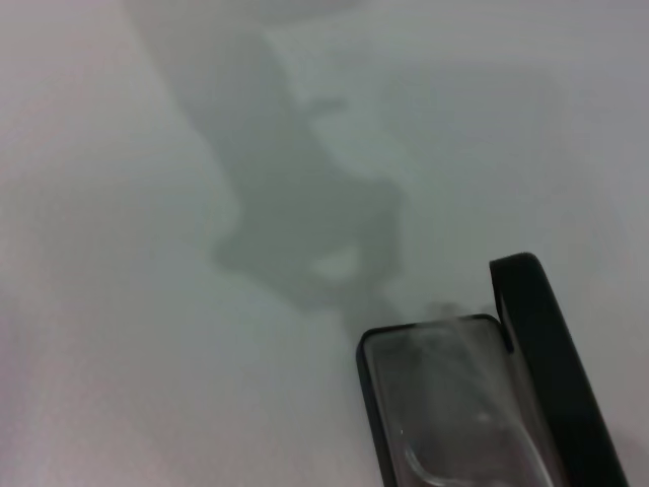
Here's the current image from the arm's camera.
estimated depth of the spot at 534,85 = 16.0 in
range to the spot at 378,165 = 13.8 in
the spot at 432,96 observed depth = 15.2 in
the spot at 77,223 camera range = 11.8 in
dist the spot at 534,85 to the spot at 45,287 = 12.5 in
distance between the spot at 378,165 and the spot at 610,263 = 5.5 in
